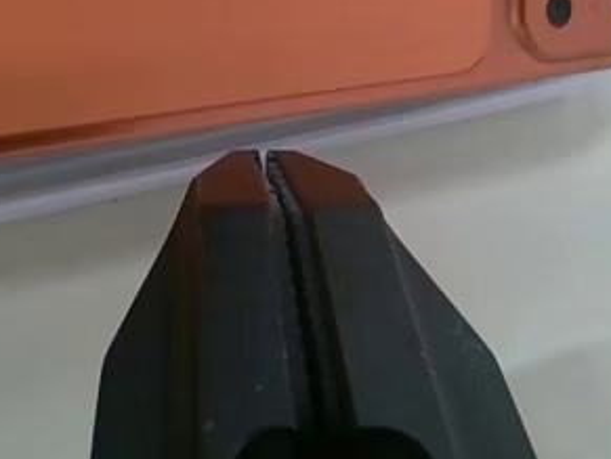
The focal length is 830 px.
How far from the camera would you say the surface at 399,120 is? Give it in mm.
Approximately 190 millimeters
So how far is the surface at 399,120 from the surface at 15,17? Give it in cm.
Approximately 10.5 centimeters
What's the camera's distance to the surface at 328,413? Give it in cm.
Approximately 6.4 centimeters
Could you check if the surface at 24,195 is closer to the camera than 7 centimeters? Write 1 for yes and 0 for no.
0
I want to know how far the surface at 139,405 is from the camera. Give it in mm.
Approximately 64 millimeters
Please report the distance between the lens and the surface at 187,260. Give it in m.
Approximately 0.073 meters
